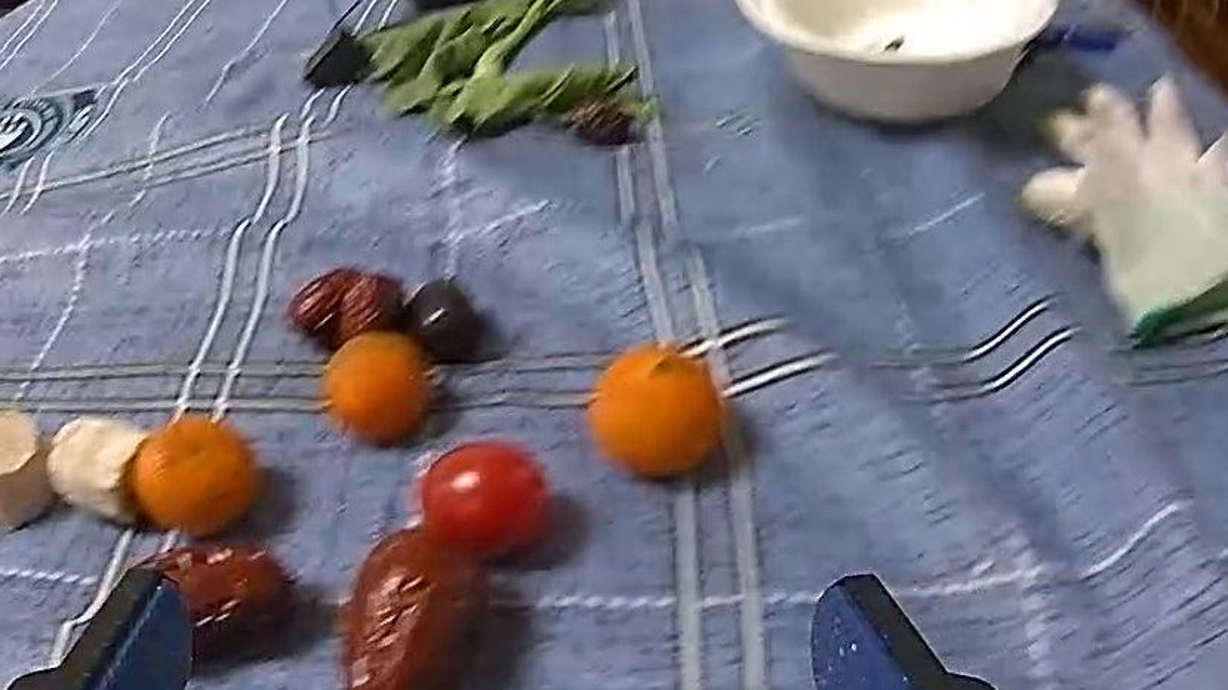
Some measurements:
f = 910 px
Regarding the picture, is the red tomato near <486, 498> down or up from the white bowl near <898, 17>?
down
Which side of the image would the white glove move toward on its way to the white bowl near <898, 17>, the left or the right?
left
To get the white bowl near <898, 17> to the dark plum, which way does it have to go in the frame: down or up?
down
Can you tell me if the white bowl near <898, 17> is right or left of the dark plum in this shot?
right
